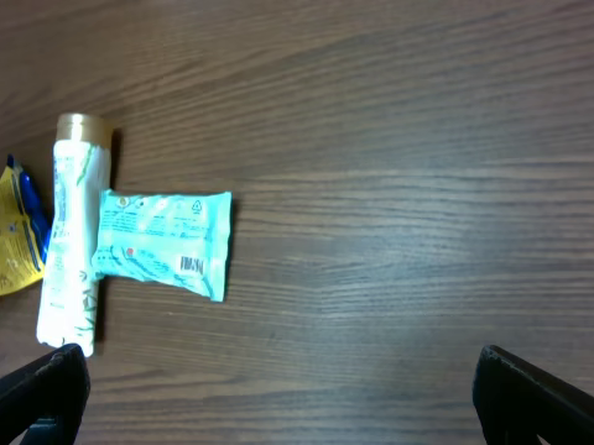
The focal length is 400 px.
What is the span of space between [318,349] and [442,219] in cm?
13.3

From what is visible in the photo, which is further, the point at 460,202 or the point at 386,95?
the point at 386,95

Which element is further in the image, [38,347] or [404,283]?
[38,347]

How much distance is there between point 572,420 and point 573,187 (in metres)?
0.262

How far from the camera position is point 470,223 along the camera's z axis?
292mm

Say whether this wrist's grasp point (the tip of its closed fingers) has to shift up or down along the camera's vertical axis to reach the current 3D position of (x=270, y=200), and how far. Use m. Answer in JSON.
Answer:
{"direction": "up", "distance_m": 0.052}

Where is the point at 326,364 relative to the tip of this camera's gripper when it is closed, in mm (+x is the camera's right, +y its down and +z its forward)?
(26, 71, 206)

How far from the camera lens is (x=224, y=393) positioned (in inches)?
12.50

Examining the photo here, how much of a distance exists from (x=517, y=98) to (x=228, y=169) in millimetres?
232

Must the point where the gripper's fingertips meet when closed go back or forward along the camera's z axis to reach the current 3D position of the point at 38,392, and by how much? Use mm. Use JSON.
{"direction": "back", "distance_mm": 20}

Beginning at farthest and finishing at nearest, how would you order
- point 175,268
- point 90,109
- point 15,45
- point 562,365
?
1. point 15,45
2. point 90,109
3. point 175,268
4. point 562,365

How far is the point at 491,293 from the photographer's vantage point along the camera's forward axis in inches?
11.06

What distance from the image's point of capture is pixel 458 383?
27.6 centimetres

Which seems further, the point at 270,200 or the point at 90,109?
the point at 90,109

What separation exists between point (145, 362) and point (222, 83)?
25.9 centimetres

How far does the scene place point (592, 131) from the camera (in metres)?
0.282

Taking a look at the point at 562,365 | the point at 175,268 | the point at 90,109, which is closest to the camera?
the point at 562,365

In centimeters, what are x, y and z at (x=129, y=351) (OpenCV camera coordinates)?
(-14.8, 11.4, 34.6)

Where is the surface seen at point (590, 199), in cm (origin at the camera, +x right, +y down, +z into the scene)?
(19.6, -1.5, 27.5)

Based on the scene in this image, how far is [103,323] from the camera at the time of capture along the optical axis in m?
0.358

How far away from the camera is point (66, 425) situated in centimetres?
8.4

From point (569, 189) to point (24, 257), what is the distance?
1.521ft

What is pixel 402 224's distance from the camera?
0.999 ft

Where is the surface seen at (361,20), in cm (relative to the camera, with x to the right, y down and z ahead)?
(5.5, -17.2, 34.2)

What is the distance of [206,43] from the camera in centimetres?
38.1

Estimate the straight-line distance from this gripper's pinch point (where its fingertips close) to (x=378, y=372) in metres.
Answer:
0.219

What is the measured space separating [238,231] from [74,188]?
147mm
